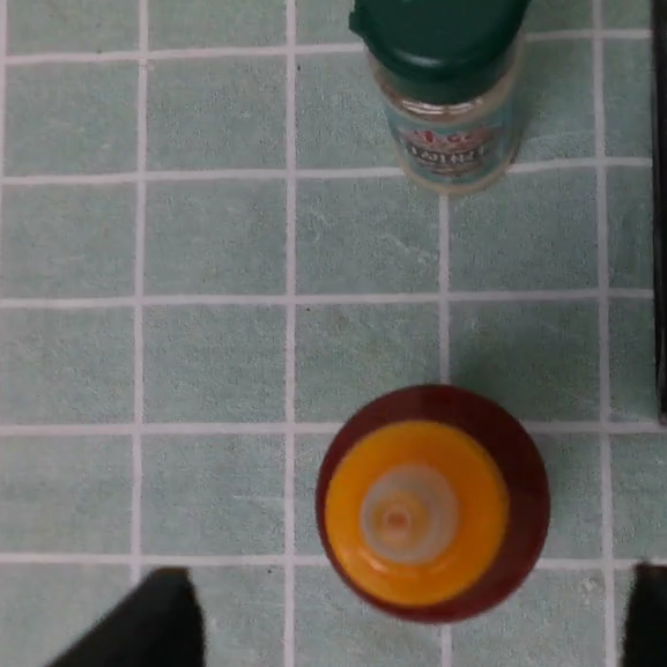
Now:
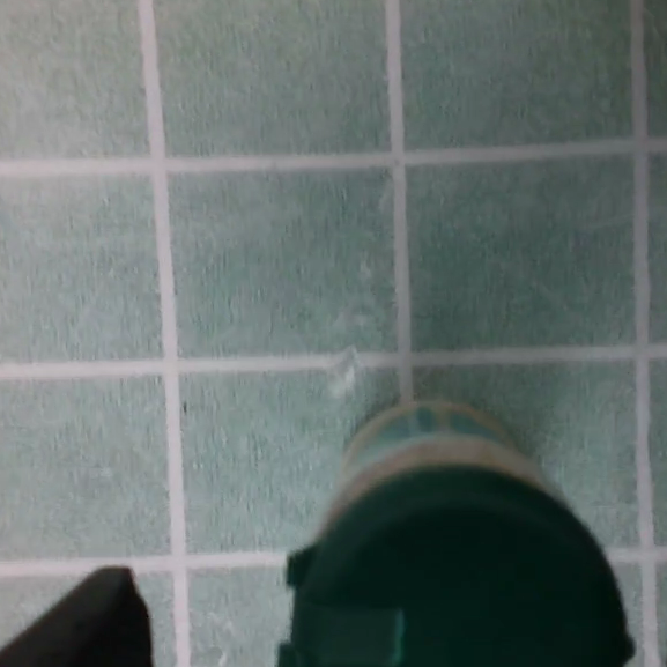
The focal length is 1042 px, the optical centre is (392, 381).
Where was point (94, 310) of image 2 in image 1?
out of view
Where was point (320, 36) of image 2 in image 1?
out of view
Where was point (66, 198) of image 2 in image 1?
out of view
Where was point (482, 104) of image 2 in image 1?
out of view
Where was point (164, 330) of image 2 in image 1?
out of view
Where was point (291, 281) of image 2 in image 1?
out of view
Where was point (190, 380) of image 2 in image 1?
out of view
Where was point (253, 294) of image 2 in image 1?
out of view
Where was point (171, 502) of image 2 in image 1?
out of view
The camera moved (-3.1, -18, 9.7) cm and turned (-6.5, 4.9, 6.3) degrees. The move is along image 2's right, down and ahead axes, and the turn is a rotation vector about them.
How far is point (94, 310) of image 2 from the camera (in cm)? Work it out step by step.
Match in image 1: out of view, so can't triangulate
Estimated depth ≈ 21.4 cm
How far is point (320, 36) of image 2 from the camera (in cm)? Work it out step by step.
Match in image 1: out of view, so can't triangulate
Estimated depth ≈ 21.1 cm
